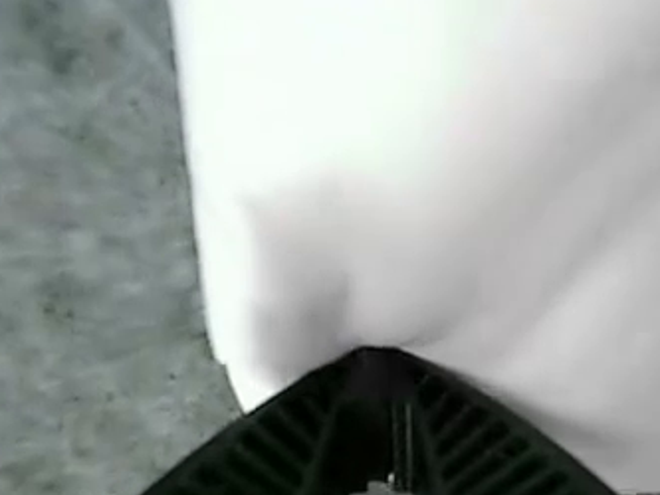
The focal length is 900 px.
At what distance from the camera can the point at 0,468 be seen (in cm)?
14.7

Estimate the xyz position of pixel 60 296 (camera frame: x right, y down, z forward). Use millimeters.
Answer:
(-38, 7, 133)

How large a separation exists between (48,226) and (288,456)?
49 millimetres

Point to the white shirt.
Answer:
[645, 117]

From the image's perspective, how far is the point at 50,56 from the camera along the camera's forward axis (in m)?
0.118

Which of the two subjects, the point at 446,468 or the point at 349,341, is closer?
the point at 446,468

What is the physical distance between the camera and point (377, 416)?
0.119 m

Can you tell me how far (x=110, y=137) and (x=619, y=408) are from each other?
0.265 feet

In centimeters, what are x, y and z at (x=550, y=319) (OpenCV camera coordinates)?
(3.1, 1.0, 12.6)

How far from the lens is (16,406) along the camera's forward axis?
14.2 centimetres

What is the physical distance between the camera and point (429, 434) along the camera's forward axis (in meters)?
0.110

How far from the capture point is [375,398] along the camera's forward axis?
11.9 cm

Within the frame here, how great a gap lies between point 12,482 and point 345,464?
0.060 m

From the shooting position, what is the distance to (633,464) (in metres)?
0.132

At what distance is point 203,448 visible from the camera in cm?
10.6

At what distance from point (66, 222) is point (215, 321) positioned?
0.080 feet
